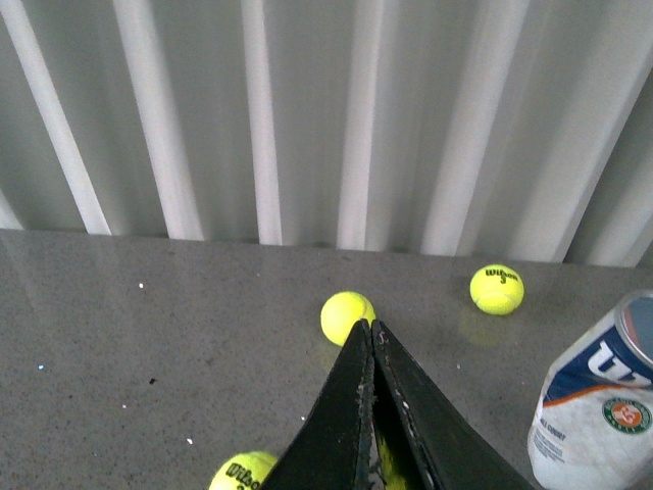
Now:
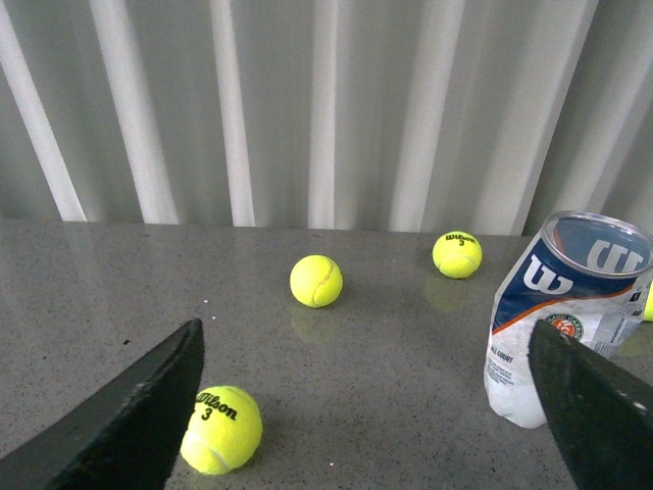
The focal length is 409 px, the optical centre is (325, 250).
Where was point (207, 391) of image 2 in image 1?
[238, 461]
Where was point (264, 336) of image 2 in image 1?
[293, 378]
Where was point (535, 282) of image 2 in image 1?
[602, 370]
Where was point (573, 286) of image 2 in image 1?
[649, 383]
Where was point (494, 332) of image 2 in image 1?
[545, 404]
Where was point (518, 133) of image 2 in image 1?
[569, 158]
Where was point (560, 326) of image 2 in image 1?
[624, 410]
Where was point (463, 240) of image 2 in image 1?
[505, 277]
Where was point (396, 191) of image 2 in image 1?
[432, 214]
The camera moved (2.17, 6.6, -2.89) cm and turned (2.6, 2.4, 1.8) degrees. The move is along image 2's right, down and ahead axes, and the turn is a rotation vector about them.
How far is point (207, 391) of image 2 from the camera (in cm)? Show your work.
Match in image 1: (238, 461)
Lens distortion: small
Corrected for the turn = (238, 461) rotated by (-2.6, -2.4, -1.8) degrees = (225, 490)
Parallax in y = 490 - 391 = 99 px
Pixels from centre = 490 - 250 = 240 px
Depth = (focal length * move down - pixels from centre * move ahead) / parallax = (409 * 6.6 - 240 * (-2.89)) / 99 = (2699.4 - (-693.6)) / 99 = 3393 / 99 = 34.3 cm
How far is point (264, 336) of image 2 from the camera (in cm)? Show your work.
Match in image 1: (293, 378)
Lens distortion: small
Corrected for the turn = (293, 378) rotated by (-2.6, -2.4, -1.8) degrees = (279, 400)
Parallax in y = 400 - 336 = 64 px
Pixels from centre = 400 - 250 = 150 px
Depth = (focal length * move down - pixels from centre * move ahead) / parallax = (409 * 6.6 - 150 * (-2.89)) / 64 = (2699.4 - (-433.5)) / 64 = 3132.9 / 64 = 49.0 cm
